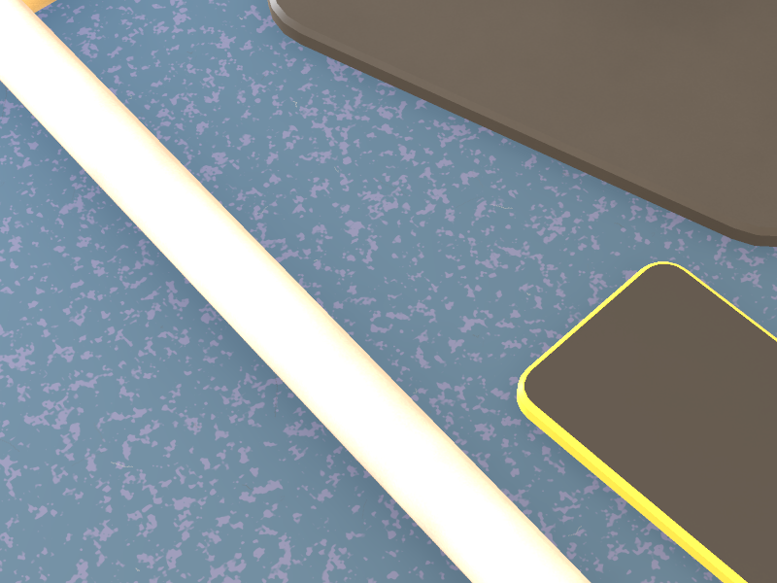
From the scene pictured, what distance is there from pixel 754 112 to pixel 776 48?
0.102 ft

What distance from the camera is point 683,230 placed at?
25.78 inches

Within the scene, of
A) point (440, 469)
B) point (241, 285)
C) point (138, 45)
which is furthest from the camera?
point (138, 45)

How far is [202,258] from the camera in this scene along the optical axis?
2.037 ft

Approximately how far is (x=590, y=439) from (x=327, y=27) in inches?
7.36

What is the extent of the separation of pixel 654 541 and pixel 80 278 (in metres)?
0.21

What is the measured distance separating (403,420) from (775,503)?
115 mm

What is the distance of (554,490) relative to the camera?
1.967 ft

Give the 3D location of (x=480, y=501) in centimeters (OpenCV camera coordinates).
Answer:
(2.7, 6.1, 56.9)

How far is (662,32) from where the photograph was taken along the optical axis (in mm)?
691

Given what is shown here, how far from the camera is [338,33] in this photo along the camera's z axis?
2.268 feet

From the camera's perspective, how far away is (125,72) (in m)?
0.69

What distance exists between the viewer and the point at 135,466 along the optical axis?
60.5 centimetres

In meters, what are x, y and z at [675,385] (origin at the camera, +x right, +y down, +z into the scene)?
(0.090, 0.029, 0.611)

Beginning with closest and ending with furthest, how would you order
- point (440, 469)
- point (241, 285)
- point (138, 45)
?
point (440, 469) < point (241, 285) < point (138, 45)

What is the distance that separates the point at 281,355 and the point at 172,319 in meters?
0.05

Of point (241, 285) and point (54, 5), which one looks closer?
point (241, 285)

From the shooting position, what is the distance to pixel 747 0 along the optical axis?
70.0 cm

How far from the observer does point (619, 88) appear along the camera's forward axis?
2.220ft

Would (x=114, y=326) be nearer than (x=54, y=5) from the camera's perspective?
Yes

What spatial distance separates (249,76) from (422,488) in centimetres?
18.9

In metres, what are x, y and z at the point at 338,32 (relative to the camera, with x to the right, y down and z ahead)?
(-0.018, -0.092, 0.692)
